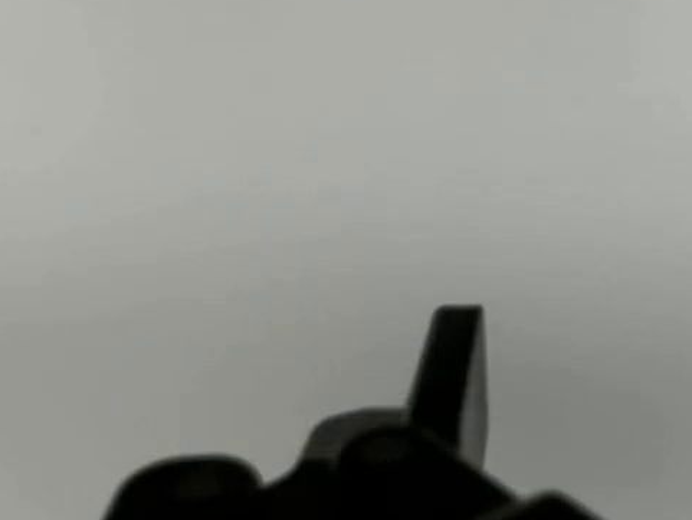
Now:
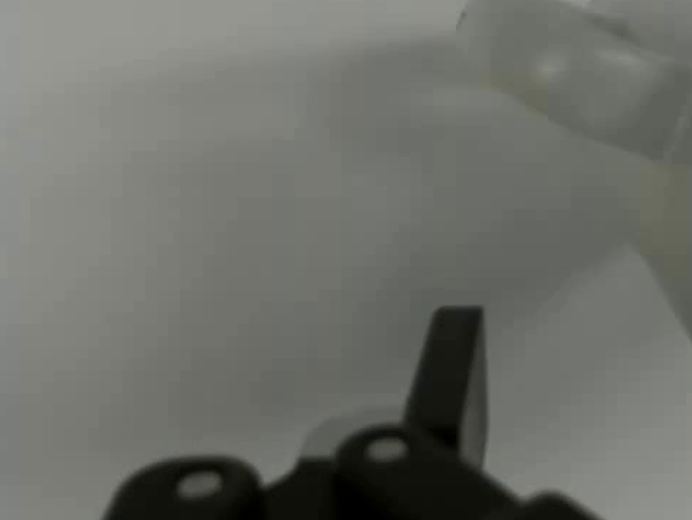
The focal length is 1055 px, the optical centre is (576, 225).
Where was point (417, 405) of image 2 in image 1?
on the gripper
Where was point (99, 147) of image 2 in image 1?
out of view
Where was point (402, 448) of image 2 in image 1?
on the gripper
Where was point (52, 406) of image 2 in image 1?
out of view
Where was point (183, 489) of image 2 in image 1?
on the gripper
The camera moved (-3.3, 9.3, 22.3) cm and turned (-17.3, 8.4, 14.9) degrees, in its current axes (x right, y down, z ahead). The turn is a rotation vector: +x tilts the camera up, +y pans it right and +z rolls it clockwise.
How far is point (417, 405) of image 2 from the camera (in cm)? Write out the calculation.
In image 1: it moves with the camera, so can't triangulate
Estimated depth ≈ 12.8 cm
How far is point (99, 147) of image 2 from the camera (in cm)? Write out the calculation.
In image 1: out of view, so can't triangulate
Estimated depth ≈ 25.4 cm
